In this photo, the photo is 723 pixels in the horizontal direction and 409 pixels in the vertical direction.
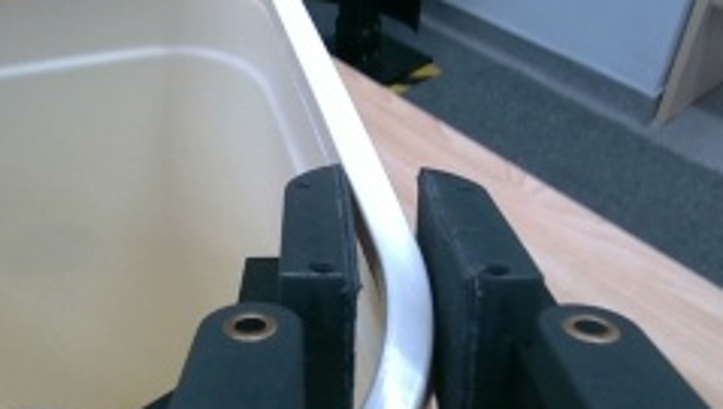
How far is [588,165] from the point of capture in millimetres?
1520

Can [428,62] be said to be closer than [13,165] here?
No

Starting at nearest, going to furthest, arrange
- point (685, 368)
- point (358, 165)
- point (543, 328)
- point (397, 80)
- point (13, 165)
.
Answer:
point (543, 328) < point (358, 165) < point (13, 165) < point (685, 368) < point (397, 80)

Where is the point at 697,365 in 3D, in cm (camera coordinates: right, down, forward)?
(22.0, 10.5, 44.9)

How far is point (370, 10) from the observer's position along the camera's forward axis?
1.747m

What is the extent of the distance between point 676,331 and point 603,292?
0.172ft

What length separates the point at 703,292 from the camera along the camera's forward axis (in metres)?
0.494

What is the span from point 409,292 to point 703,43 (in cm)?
167.3

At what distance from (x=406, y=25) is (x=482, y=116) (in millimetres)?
336

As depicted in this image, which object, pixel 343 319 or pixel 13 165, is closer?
pixel 343 319

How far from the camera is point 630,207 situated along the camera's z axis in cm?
142.3

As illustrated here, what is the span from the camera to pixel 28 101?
21.3 centimetres

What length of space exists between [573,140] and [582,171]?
109 mm

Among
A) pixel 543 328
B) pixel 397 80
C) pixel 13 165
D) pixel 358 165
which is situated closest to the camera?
pixel 543 328

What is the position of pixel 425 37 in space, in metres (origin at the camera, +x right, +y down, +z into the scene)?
(0.185, -0.492, 1.938)

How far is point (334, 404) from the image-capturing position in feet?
0.270

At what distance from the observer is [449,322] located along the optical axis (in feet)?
0.279

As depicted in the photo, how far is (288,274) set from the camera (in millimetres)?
78

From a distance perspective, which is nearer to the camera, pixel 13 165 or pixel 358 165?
pixel 358 165

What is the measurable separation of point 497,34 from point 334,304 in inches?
74.07

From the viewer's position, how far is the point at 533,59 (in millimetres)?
1799

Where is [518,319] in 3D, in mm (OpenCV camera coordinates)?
(18, 13, 79)
